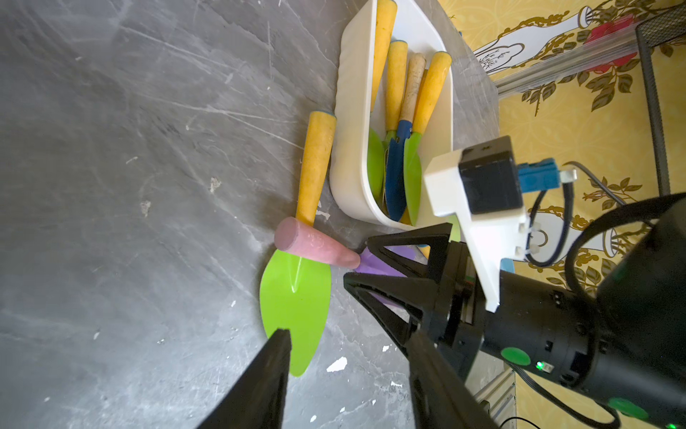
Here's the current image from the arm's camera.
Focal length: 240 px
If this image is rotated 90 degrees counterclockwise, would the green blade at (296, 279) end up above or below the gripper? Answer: below
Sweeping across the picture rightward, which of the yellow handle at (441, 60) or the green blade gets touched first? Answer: the green blade
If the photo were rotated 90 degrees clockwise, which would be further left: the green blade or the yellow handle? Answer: the green blade
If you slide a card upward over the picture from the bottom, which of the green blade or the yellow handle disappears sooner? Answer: the green blade
